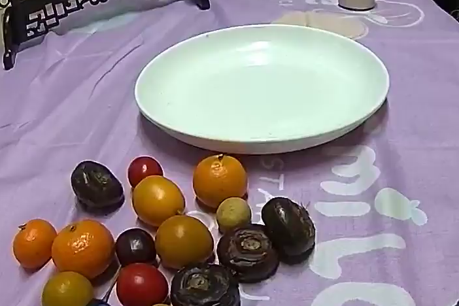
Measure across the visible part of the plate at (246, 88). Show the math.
True span ≈ 25.1 cm
Opposite edges: (134, 93), (388, 84)
Span in pixels = sqrt((388 - 134)^2 + (93 - 84)^2) = 254 px
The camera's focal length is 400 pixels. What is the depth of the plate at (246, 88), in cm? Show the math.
Depth = focal length * true span / span in pixels = 400 * 25.1 / 254 = 39.5 cm
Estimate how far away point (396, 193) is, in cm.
30.4
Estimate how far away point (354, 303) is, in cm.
23.7
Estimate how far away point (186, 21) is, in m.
0.62
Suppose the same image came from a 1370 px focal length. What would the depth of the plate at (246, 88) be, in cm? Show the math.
Depth = focal length * true span / span in pixels = 1370 * 25.1 / 254 = 135.4 cm
